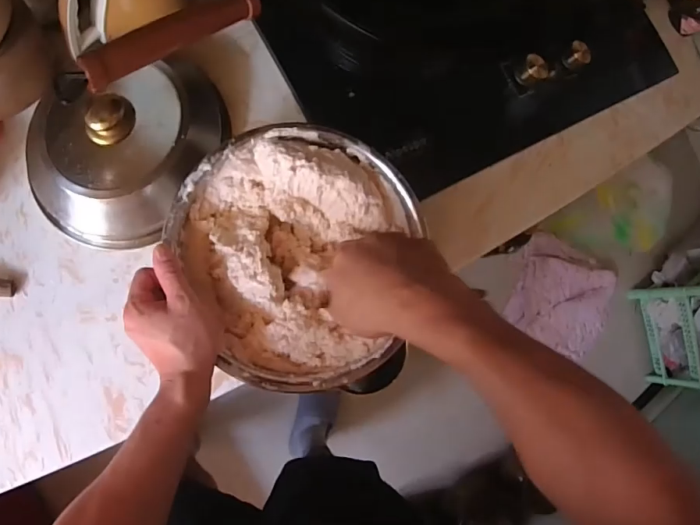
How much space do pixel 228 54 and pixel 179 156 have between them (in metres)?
0.172

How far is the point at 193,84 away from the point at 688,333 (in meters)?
1.250

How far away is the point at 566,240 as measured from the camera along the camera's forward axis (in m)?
1.301

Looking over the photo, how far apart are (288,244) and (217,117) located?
177mm

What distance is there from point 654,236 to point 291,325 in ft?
3.249

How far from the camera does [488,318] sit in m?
0.282

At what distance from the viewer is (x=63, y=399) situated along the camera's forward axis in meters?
0.449

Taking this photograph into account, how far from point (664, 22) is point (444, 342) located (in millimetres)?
727

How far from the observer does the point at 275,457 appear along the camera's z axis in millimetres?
1178

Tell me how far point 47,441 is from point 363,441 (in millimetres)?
886

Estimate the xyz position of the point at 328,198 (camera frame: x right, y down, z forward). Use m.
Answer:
(-0.020, -0.059, 0.442)

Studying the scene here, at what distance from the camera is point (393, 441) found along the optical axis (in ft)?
3.892

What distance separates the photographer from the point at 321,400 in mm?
1180

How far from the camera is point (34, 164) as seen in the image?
427mm

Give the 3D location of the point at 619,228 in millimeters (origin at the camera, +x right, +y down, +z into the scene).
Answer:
(650, -78, 1024)

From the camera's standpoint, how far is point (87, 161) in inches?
19.67

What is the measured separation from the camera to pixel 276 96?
1.755 ft

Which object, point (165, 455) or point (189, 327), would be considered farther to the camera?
point (189, 327)

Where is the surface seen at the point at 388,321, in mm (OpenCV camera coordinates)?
(25, 39, 313)
